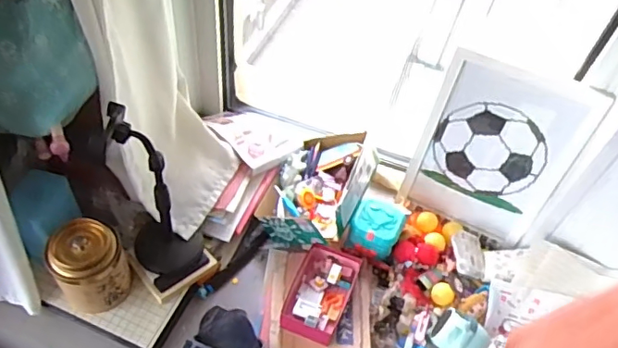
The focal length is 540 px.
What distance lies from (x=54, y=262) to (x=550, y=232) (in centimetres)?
77.9

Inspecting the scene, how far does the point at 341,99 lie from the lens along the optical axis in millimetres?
2542

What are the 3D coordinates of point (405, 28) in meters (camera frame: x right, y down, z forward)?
(0.390, -0.588, 2.299)

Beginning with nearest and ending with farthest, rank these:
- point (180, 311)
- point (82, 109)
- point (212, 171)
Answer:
1. point (82, 109)
2. point (180, 311)
3. point (212, 171)

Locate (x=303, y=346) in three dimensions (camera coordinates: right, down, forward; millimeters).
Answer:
(-9, 271, 815)

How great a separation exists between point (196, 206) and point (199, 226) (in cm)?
3.4

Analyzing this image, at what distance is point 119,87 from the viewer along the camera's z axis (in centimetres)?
71.7

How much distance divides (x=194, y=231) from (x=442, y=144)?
44.5 centimetres

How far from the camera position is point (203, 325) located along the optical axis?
32.41 inches

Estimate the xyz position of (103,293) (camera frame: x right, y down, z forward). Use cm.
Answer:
(-30.8, 17.9, 76.9)

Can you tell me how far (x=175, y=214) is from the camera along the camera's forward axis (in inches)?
33.87

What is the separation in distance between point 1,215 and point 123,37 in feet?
0.950

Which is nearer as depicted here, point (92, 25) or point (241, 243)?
point (92, 25)

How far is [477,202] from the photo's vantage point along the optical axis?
991 mm

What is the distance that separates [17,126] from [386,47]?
1.918 m

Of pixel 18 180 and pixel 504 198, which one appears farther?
pixel 504 198

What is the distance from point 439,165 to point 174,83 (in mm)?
477

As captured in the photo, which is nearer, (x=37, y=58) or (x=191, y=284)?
(x=37, y=58)

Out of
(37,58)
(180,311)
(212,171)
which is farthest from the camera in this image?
(212,171)

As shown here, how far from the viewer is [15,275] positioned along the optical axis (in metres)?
0.803

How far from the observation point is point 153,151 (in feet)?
2.275

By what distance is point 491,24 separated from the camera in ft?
6.800

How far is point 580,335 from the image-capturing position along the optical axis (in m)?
0.199
